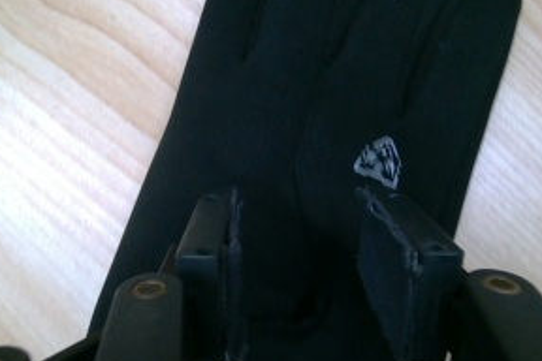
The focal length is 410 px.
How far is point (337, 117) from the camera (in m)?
0.12
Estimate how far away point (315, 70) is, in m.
0.12
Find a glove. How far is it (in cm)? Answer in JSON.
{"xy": [347, 61], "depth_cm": 12.2}
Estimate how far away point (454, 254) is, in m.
0.07
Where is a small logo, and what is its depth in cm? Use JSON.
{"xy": [377, 164], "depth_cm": 11.9}
